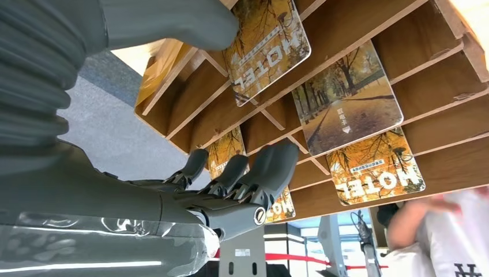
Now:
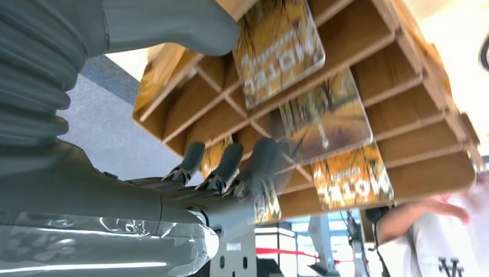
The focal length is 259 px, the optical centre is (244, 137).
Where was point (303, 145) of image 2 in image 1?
[320, 133]
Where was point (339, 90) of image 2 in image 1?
[360, 67]
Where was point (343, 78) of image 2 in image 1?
[365, 53]
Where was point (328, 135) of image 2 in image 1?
[350, 120]
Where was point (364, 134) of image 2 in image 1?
[392, 116]
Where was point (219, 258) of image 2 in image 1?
[228, 264]
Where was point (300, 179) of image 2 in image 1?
[316, 172]
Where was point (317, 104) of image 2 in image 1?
[335, 85]
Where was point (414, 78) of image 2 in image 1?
[452, 46]
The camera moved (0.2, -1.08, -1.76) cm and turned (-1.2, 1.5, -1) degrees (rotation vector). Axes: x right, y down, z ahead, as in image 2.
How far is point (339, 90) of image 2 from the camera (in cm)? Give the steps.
Match in image 1: (360, 67)
Lens distortion: small
Corrected for the turn = (360, 67) rotated by (1.2, -1.5, 1) degrees = (354, 64)
Parallax in y = 64 - 90 = -26 px
Pixels from centre = 64 - 137 = -73 px
Depth = (focal length * move down - pixels from centre * move ahead) / parallax = (259 * (-1.08) - (-73) * (-1.76)) / (-26) = (-279.72 - 128.48) / (-26) = -408.2 / (-26) = 15.7 cm
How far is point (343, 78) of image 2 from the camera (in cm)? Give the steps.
Match in image 1: (365, 53)
Lens distortion: small
Corrected for the turn = (365, 53) rotated by (1.2, -1.5, 1) degrees = (359, 50)
Parallax in y = 50 - 78 = -28 px
Pixels from centre = 50 - 137 = -87 px
Depth = (focal length * move down - pixels from centre * move ahead) / parallax = (259 * (-1.08) - (-87) * (-1.76)) / (-28) = (-279.72 - 153.12) / (-28) = -432.84 / (-28) = 15.5 cm
